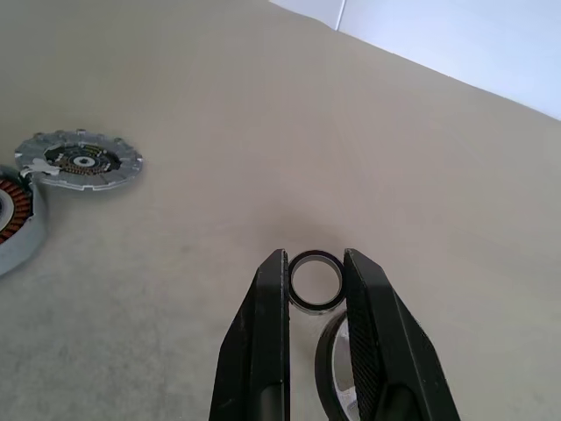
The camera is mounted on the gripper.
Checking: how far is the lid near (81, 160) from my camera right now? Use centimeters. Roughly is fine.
28
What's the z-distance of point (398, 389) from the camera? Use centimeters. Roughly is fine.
6
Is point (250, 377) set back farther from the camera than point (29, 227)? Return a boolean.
False
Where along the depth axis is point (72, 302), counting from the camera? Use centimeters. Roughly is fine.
22
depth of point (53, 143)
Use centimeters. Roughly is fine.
28
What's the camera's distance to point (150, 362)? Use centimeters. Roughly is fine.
20
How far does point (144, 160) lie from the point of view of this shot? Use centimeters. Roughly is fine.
32
